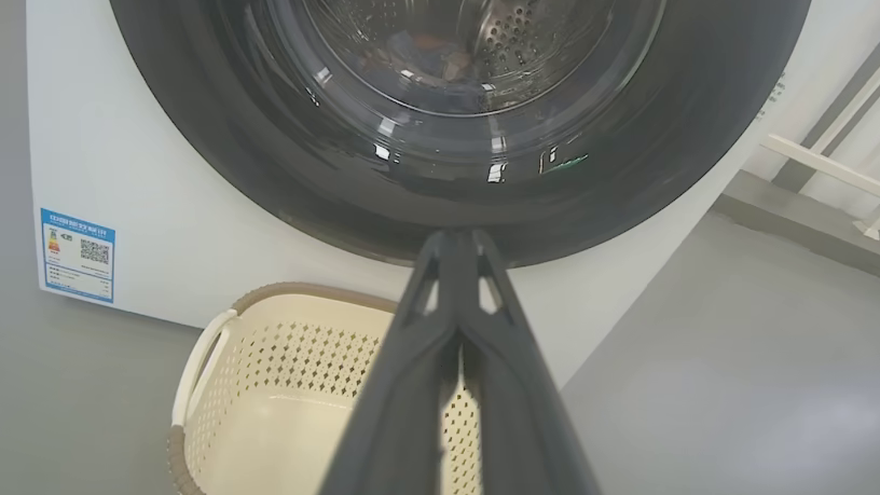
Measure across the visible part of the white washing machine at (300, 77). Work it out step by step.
Real span ≈ 63.6 cm
Endpoints: (29, 77), (803, 77)
Apparent span = 803 - 29 = 774 px
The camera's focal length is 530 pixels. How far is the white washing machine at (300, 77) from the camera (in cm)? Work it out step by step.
Distance = focal length * real span / apparent span = 530 * 63.6 / 774 = 43.6 cm
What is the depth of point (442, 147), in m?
0.477
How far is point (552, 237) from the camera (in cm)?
47.5
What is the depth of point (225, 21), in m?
0.372
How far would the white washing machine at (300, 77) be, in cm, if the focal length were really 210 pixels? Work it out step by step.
Distance = focal length * real span / apparent span = 210 * 63.6 / 774 = 17.3 cm
